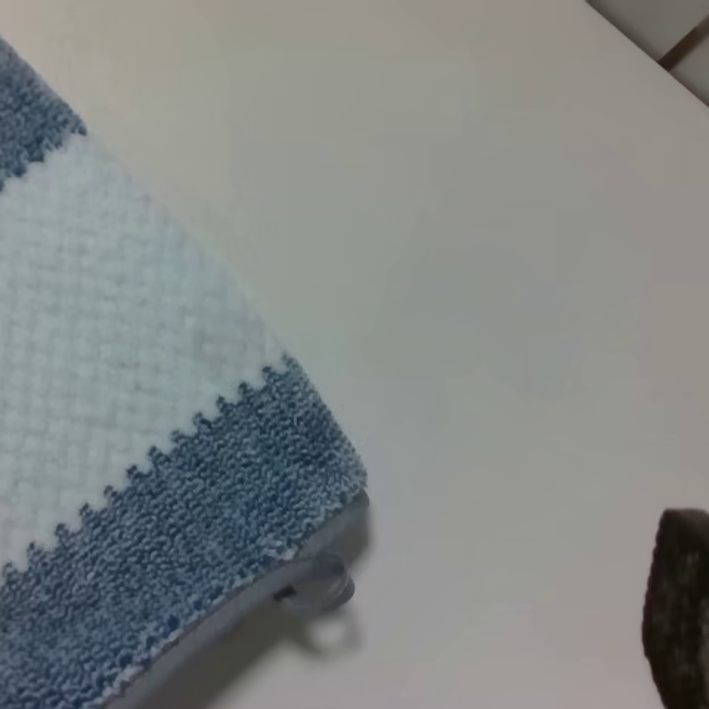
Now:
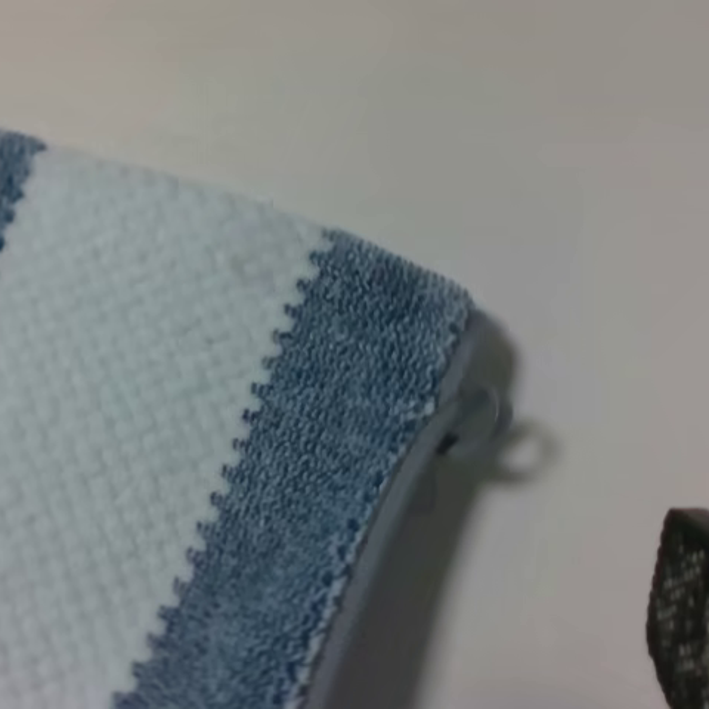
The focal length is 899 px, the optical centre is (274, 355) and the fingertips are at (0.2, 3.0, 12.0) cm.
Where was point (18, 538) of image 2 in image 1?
out of view
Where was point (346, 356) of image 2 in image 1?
[246, 470]
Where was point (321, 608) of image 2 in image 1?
[105, 685]
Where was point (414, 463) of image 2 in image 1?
[251, 596]
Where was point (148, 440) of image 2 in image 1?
[30, 442]
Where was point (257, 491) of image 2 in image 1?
[103, 544]
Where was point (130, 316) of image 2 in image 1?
[79, 323]
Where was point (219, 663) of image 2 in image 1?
out of view
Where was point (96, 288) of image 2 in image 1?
[63, 281]
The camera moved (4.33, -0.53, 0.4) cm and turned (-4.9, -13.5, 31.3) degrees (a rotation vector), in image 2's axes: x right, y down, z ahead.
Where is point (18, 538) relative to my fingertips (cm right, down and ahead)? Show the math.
In image 1: out of view, so can't triangulate
Depth ≈ 26.3 cm
Right of the camera = (x − centre x) × depth ÷ focal length = (18 − 274) × 26.3 ÷ 899 = -7.5 cm
Down from the camera = (y − centre y) × depth ÷ focal length = (538 − 355) × 26.3 ÷ 899 = 5.4 cm
Offset = (right, down, depth) − fingertips = (-7.5, 5.4, 26.3) − (0.2, 3.0, 12.0) = (-7.7, 2.4, 14.3) cm
Is that point where the fingertips would close? no
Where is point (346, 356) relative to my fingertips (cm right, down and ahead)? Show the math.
In image 1: (246, 470)
Lens distortion: small
Without the rotation = (246, 470) rotated by (4.9, 13.5, -31.3) degrees = (494, 338)
Shift in x = 494 − 346 = 148 px
Pixels from centre = 494 − 274 = 220 px
Depth = (focal length × move right − pixels from centre × move ahead) ÷ shift = (899 × 4.33 − 220 × 0.4) ÷ 148 = (3892.67 − 88) ÷ 148 = 3804.67 ÷ 148 = 25.7 cm
Right of the camera = (x − centre x) × depth ÷ focal length = (346 − 274) × 25.7 ÷ 899 = 2.1 cm
Down from the camera = (y − centre y) × depth ÷ focal length = (356 − 355) × 25.7 ÷ 899 = 0.0 cm
Offset = (right, down, depth) − fingertips = (2.1, 0.0, 25.7) − (0.2, 3.0, 12.0) = (1.9, -3.0, 13.7) cm
Is that point where the fingertips would close? no
